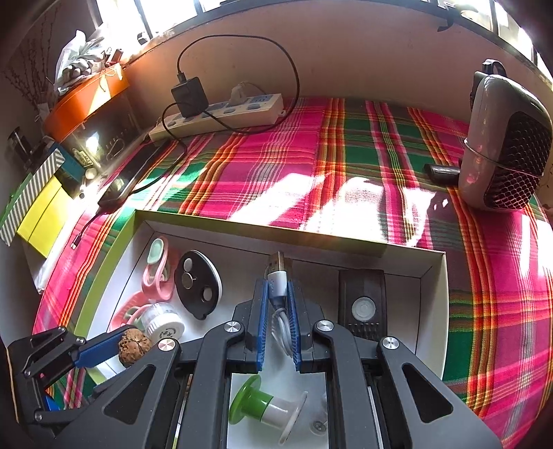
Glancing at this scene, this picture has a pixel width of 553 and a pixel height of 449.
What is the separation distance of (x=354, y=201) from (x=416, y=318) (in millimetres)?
106

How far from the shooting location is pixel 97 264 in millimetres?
190

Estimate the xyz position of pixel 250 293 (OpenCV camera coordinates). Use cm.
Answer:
(-1.6, 4.1, 13.9)

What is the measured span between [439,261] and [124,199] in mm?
346

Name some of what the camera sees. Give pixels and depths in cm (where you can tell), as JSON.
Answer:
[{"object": "power strip", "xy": [221, 114], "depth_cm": 28.6}, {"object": "dark remote", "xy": [363, 304], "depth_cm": 10.0}, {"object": "white USB cable", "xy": [278, 276]}, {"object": "plaid cloth", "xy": [311, 173], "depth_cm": 20.1}]

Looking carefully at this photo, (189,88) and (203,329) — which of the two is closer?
(203,329)

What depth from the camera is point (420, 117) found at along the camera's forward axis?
0.25 m

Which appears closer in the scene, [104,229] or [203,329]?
[203,329]

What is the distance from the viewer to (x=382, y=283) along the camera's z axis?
10.4 cm

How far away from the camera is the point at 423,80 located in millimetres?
226

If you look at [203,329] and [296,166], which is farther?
[296,166]

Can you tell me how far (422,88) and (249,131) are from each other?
1.031 feet

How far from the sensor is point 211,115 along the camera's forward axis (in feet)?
0.93

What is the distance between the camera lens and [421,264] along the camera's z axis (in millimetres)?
106

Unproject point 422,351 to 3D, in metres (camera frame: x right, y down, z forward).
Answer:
(0.085, 0.069, 0.086)

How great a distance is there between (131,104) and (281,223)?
1.719 ft

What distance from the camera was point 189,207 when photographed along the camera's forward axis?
0.20 m

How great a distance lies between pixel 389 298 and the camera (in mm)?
118
